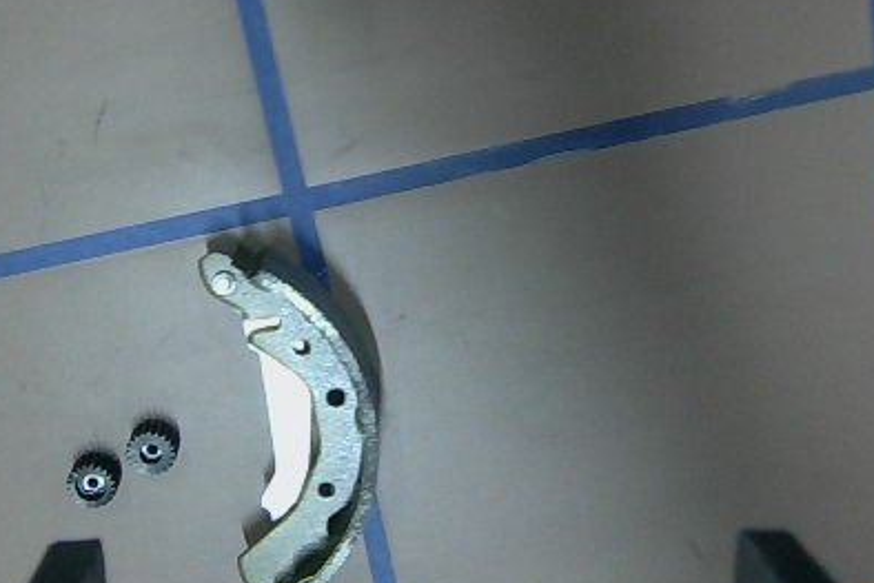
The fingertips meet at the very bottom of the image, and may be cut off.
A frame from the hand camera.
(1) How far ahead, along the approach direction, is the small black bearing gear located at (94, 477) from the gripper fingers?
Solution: approximately 296 millimetres
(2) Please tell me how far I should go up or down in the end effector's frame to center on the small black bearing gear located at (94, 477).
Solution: 109 millimetres down
